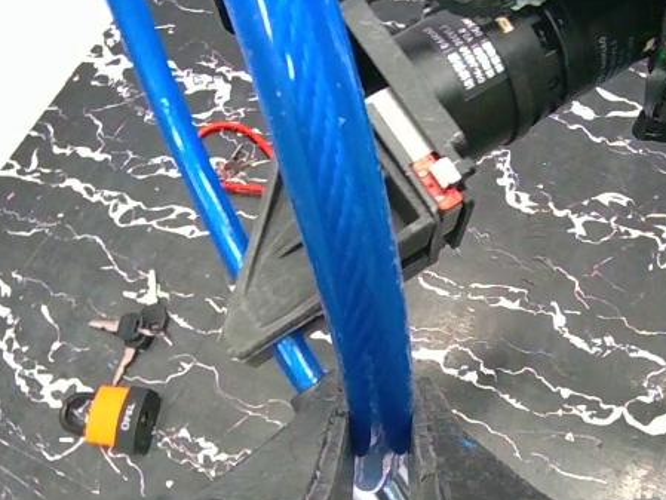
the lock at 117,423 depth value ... 456 millimetres
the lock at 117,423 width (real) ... 43 millimetres
